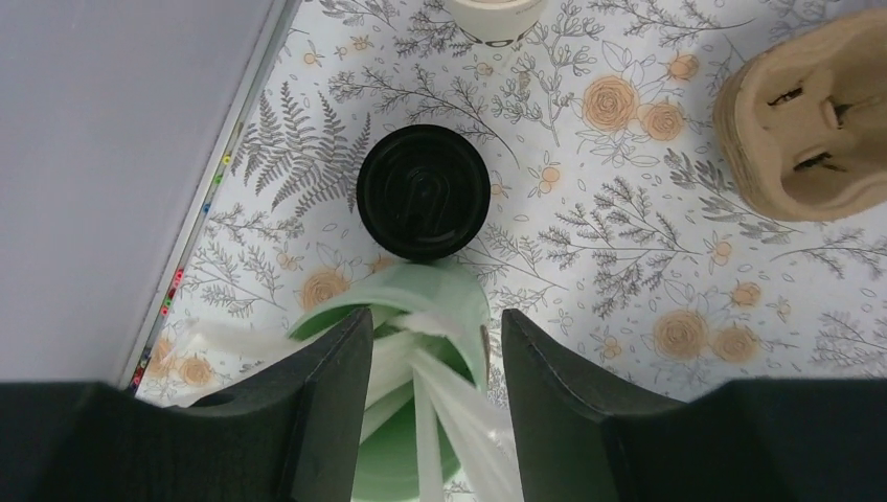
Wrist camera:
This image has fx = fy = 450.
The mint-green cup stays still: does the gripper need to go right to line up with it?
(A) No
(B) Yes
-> A
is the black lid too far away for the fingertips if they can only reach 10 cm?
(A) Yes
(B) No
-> A
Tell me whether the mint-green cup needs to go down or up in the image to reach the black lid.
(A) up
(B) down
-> A
